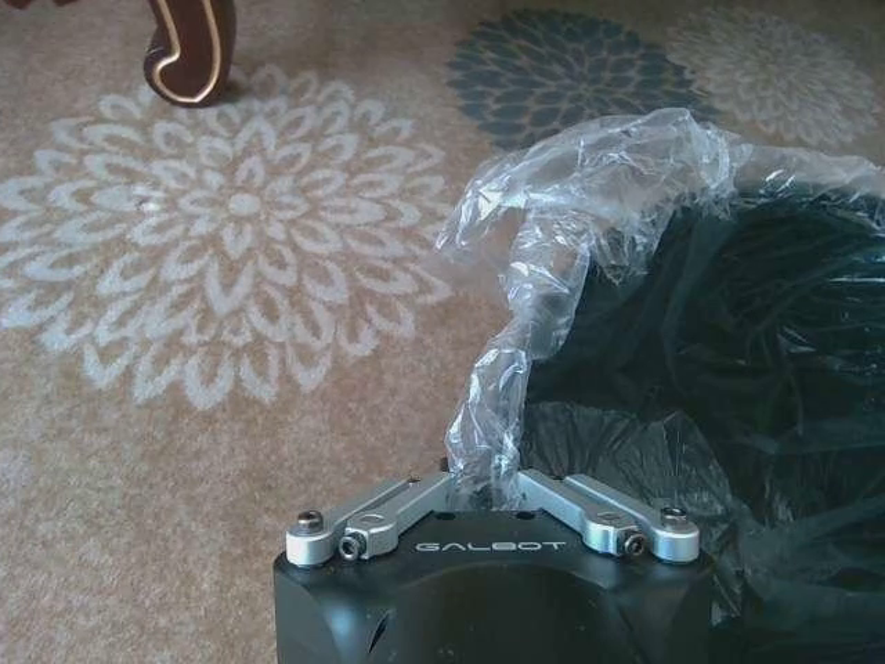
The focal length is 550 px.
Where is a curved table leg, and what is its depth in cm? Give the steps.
Pixel: (188, 49)
Opposite edges: (147, 53), (233, 53)
Size in the image = 233 − 147 = 86 px
Physical size ≈ 8.8 cm
Distance from the camera = focal length × physical size ÷ size in the image = 550 × 8.8 ÷ 86 = 56.3 cm
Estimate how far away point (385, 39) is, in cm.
71.7
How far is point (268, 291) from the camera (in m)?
0.504
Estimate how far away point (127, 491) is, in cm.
40.2
